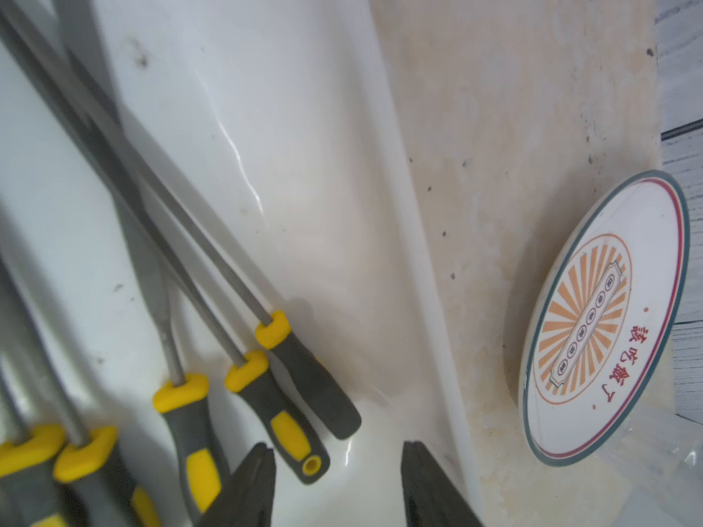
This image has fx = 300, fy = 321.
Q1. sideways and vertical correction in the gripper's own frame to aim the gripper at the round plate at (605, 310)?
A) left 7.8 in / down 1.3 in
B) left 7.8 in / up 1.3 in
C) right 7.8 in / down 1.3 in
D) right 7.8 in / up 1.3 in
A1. C

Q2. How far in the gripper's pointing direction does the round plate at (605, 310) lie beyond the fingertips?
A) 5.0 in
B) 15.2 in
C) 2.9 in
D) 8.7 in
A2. A

